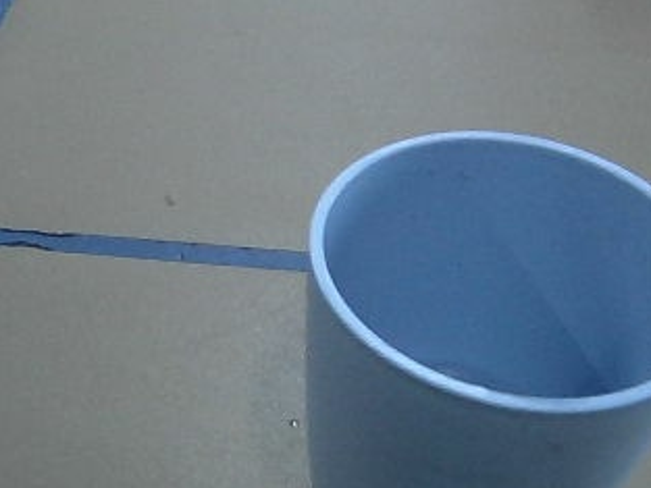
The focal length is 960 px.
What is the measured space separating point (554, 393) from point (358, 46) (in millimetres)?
251

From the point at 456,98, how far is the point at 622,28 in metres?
0.11

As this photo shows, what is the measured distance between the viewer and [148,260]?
33.3cm

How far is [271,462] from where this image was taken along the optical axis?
0.27m

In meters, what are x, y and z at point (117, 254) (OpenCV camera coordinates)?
(-0.073, 0.003, 0.335)

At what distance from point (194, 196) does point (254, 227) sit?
2.9 centimetres

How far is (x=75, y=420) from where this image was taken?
0.28m

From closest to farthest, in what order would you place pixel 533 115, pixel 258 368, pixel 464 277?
pixel 464 277 < pixel 258 368 < pixel 533 115

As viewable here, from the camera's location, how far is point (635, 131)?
41.7 cm

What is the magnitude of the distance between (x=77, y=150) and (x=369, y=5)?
0.18 m

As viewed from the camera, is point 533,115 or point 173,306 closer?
point 173,306

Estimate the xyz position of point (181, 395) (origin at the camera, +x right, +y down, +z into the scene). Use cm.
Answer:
(-4.4, 4.6, 28.9)

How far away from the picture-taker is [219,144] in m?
0.39

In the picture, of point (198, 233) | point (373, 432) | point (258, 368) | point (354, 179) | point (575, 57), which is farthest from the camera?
point (575, 57)

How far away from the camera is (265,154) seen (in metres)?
0.39

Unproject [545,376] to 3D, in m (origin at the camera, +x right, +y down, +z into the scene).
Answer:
(0.055, 0.033, 0.244)

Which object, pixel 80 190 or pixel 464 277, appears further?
pixel 80 190

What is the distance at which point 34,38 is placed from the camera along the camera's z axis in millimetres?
442

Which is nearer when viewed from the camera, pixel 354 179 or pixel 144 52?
pixel 354 179

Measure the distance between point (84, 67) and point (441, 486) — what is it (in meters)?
0.30

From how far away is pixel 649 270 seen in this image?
0.681 feet

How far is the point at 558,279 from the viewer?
231 millimetres
